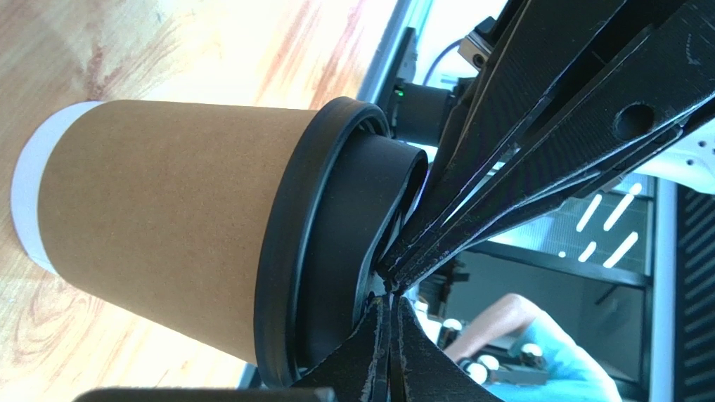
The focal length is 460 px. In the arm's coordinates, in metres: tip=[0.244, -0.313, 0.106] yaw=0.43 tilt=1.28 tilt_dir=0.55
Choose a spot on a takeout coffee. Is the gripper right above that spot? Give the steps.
Takeout coffee: pixel (166, 229)
Going straight down, the gripper lands at: (119, 240)
Gap right in the picture: about -0.024 m (as if seen from straight overhead; perspective puts the point's pixel right of the landing spot)
Gap up in the picture: about 0.041 m
Picture right, in the arm's axes = (cos(yaw), sin(yaw)) = (cos(0.43), sin(0.43)) = (0.909, 0.417)
Picture up, in the arm's axes = (-sin(yaw), cos(yaw)) = (-0.417, 0.909)
Move = gap right * picture right + gap up * picture up = -0.024 * (0.909, 0.417) + 0.041 * (-0.417, 0.909) = (-0.039, 0.027) m
Goal = tip + move = (0.244, -0.313) + (-0.039, 0.027) = (0.205, -0.286) m
Distance to move = sqrt((-0.039)^2 + 0.027^2) = 0.047 m
Lined up (within 0.02 m)? 0.047 >= 0.02, so no
